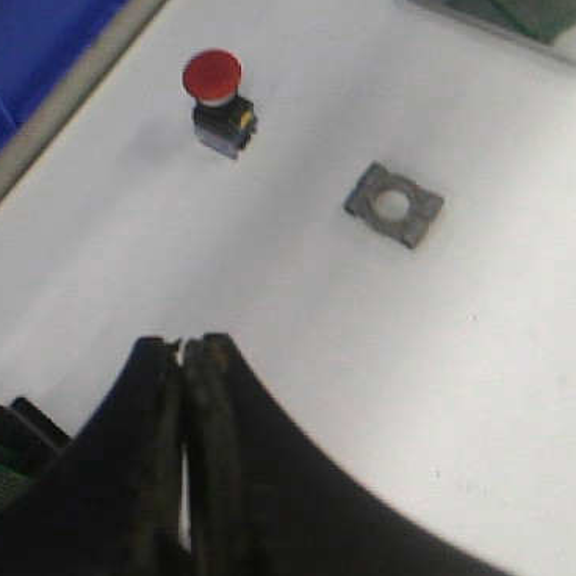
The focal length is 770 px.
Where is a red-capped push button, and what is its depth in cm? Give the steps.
Location: (212, 75)
Endpoints: (188, 64), (237, 89)
Span in pixels = √((237 − 188)² + (89 − 64)²) = 55 px
Actual span ≈ 3.6 cm
Distance = focal length × actual span ÷ span in pixels = 770 × 3.6 ÷ 55 = 50.4 cm
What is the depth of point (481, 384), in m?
0.443
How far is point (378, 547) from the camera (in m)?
0.062
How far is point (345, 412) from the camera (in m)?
0.452
